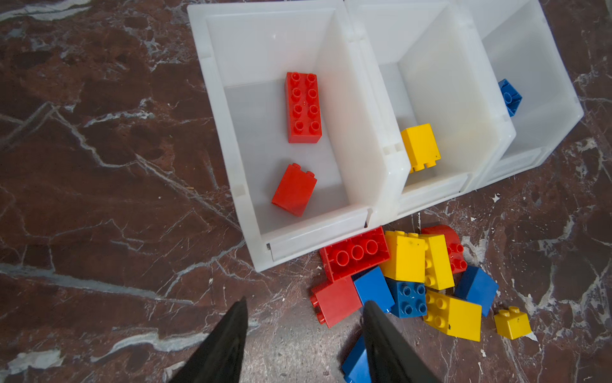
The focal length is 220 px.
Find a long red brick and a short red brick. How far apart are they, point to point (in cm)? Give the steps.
Long red brick: at (303, 108), depth: about 21.8 cm
Short red brick: at (293, 189), depth: about 20.6 cm
Gap in the image plane: about 7.7 cm
Depth gap = 21.8 - 20.6 = 1.2 cm
Straight-line distance = sqrt(gap in the image plane^2 + depth gap^2) = sqrt(7.7^2 + 1.2^2) = 7.8 cm
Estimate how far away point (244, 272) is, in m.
0.20
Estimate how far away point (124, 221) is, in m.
0.19
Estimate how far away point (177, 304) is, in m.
0.18
